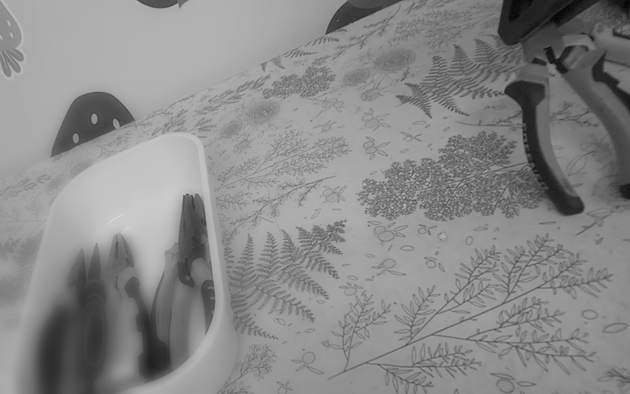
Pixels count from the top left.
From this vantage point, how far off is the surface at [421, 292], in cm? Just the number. 28.5
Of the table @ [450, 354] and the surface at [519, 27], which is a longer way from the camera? surface at [519, 27]
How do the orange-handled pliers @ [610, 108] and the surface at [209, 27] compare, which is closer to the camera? orange-handled pliers @ [610, 108]
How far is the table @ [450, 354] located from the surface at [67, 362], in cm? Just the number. 25.6
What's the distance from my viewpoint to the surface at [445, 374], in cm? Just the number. 24.9
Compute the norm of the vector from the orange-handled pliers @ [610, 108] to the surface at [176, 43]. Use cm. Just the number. 43.8
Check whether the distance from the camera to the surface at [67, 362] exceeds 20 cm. Yes
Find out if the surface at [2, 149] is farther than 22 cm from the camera Yes
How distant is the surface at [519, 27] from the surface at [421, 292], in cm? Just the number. 16.3
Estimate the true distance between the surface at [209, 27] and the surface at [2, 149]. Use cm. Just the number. 35.5
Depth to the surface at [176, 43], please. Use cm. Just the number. 51.6
